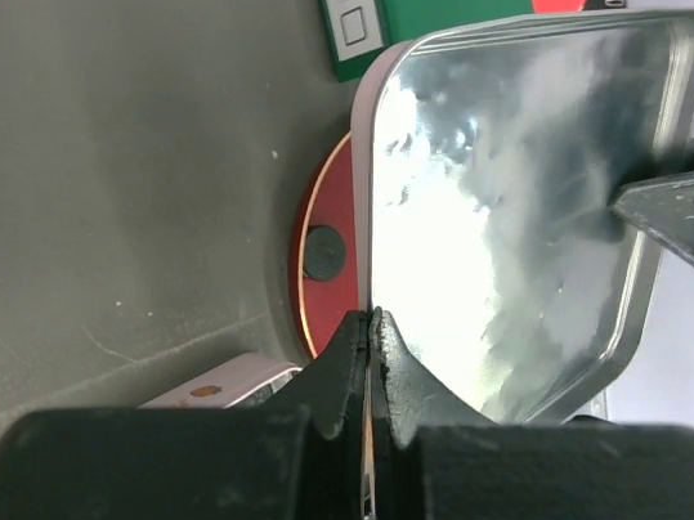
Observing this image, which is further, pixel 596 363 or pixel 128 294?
pixel 128 294

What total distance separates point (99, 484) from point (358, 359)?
0.251 feet

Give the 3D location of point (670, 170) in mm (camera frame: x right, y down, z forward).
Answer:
(156, -43, 234)

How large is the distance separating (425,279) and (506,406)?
10.1cm

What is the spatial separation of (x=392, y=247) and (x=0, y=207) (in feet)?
0.774

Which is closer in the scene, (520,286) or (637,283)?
(520,286)

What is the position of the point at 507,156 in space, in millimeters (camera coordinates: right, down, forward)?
(58, -37, 179)

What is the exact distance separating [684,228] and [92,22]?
33.8cm

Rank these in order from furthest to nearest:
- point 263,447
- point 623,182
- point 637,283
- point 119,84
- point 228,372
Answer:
point 228,372
point 119,84
point 637,283
point 623,182
point 263,447

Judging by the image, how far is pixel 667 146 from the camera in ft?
0.755

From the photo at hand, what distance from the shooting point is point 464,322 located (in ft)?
0.631

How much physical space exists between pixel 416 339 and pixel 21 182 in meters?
0.240

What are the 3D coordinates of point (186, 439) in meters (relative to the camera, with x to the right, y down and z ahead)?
(-0.011, 0.012, 0.033)

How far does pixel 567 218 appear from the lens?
21.4 cm

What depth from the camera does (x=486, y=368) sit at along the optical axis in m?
0.213

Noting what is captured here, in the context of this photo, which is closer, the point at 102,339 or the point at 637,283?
the point at 637,283

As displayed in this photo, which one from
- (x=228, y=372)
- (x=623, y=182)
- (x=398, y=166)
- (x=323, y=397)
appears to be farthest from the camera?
(x=228, y=372)

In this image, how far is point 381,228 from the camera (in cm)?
14.5

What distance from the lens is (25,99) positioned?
28.0 centimetres

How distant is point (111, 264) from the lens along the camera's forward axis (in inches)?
12.37

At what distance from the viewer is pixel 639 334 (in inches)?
10.56

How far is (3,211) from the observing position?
0.277 m

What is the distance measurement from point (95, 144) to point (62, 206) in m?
0.042
